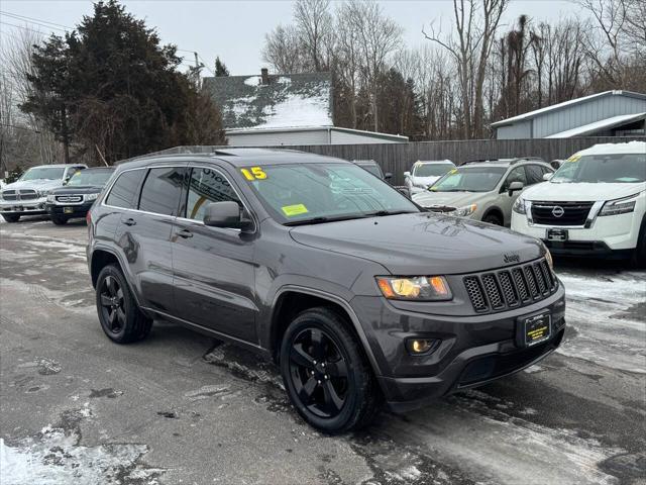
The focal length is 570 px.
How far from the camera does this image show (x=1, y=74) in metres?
45.9

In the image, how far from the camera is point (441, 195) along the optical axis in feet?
35.1

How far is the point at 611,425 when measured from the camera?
139 inches

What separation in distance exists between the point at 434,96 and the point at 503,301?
173ft

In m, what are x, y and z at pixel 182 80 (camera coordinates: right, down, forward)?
(-7.01, -8.07, 28.17)

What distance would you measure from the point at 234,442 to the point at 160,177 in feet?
8.22

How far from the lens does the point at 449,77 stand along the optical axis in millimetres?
52031

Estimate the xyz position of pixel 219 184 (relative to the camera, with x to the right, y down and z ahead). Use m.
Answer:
(-0.78, -0.44, 4.29)

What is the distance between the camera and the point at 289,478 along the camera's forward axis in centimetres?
303

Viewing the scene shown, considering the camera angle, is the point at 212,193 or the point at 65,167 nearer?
the point at 212,193

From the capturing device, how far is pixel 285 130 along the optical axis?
35094 millimetres

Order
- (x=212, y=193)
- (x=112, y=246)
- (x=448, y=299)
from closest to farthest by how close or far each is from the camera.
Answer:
(x=448, y=299)
(x=212, y=193)
(x=112, y=246)

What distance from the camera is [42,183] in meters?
18.5

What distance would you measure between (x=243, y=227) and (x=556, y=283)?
2131 millimetres

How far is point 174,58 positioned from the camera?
2841 cm

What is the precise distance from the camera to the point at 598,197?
8.02 m

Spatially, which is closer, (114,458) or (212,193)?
(114,458)

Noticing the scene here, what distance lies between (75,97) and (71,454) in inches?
1049

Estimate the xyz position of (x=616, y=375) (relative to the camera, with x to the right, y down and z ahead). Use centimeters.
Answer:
(226, 102, 436)

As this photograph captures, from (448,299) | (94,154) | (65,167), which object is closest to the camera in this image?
(448,299)

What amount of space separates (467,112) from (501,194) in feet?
94.0

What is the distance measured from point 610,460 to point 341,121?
4871cm

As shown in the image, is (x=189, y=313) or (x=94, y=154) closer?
(x=189, y=313)
